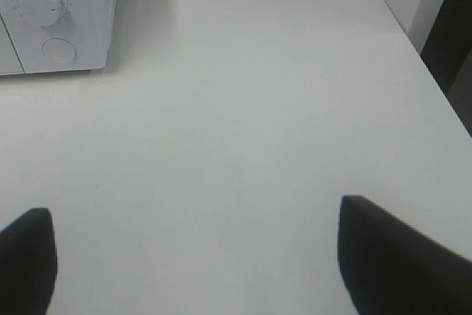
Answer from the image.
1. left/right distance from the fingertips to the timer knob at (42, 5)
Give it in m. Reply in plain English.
Lining my fingers up with the timer knob at (42, 5) takes a sideways move of 0.140 metres to the left.
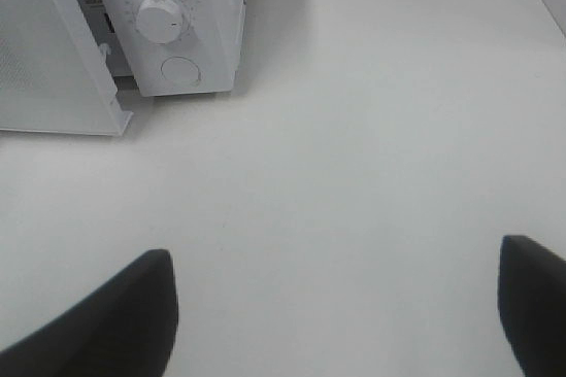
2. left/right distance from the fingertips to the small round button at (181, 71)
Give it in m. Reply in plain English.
Lining my fingers up with the small round button at (181, 71) takes a sideways move of 0.139 metres to the left.
